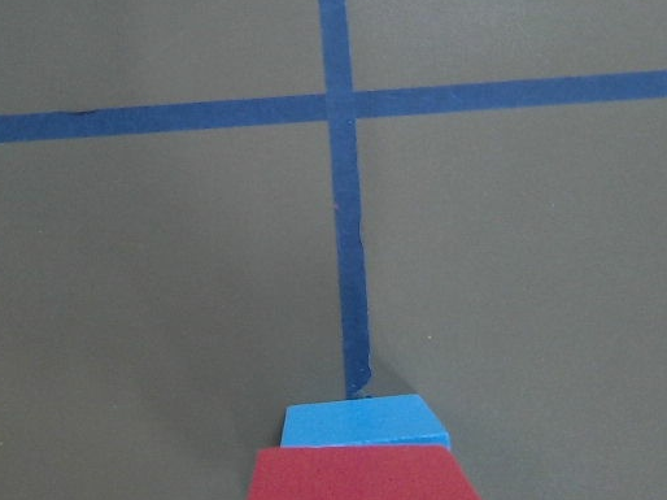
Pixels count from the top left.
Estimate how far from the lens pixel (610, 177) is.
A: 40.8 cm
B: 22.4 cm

B: 22.4 cm

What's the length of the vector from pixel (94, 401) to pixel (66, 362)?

1.7 cm

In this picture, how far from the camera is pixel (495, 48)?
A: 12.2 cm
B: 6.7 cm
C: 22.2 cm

C: 22.2 cm

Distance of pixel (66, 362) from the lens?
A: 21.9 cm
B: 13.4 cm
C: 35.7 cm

A: 21.9 cm

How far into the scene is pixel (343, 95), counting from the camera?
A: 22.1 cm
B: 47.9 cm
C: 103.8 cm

A: 22.1 cm

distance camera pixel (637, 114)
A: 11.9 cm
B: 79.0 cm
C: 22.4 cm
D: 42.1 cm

C: 22.4 cm

